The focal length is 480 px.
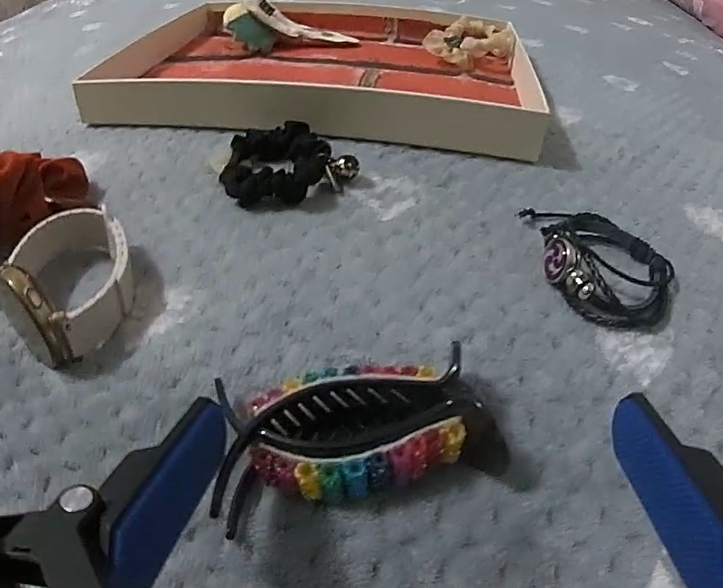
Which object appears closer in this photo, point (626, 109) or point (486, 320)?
point (486, 320)

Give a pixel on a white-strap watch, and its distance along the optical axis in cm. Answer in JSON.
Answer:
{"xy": [67, 285], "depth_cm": 19.6}

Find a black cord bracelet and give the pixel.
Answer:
(612, 265)

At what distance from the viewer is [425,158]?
0.276 m

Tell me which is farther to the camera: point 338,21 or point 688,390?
point 338,21

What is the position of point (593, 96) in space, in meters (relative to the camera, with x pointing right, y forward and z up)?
(0.201, 0.365, 0.173)

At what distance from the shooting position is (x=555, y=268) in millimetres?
199

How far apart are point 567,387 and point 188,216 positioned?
0.628 feet

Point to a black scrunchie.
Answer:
(279,171)

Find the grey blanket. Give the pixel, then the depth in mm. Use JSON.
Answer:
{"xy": [416, 261], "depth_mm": 213}

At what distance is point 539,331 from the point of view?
0.182 m

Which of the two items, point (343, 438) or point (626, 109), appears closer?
point (343, 438)

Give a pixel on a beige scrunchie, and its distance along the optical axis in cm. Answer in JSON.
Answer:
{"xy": [467, 42], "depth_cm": 37.2}

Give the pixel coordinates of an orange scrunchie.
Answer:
[0,202]

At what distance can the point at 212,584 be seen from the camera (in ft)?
0.360

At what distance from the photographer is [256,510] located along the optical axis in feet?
0.415

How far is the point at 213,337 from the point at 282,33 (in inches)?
13.15

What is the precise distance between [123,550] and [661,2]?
4.936 ft

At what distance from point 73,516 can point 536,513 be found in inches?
4.73

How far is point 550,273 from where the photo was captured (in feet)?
0.660

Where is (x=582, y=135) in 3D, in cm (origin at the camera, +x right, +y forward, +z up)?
(15.7, 30.8, 11.3)

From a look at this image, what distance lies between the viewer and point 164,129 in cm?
29.9

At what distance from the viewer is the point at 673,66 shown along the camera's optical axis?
1.538ft
